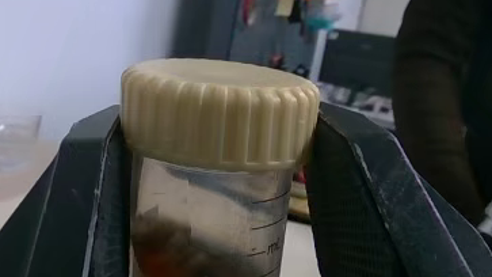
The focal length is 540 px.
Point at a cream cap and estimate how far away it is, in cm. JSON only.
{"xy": [224, 116], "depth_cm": 7.9}
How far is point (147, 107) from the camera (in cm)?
8.4
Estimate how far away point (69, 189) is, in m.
0.071
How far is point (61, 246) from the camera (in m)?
0.063
